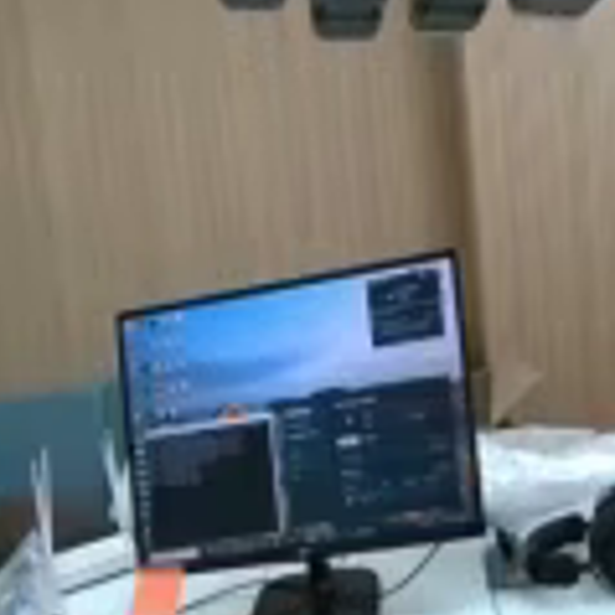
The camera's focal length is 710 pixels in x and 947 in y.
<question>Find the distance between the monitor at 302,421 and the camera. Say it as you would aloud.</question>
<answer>four feet</answer>
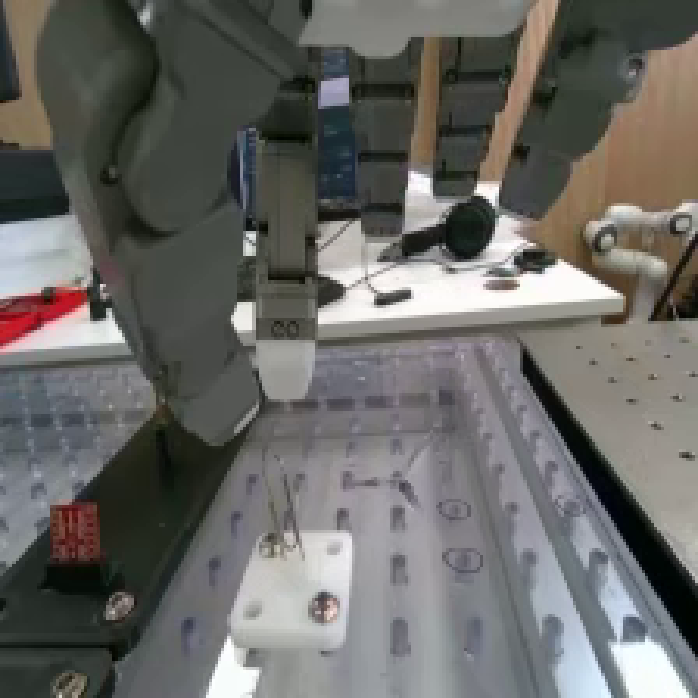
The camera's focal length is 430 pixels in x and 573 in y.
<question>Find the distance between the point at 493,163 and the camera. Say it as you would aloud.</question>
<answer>eight feet</answer>
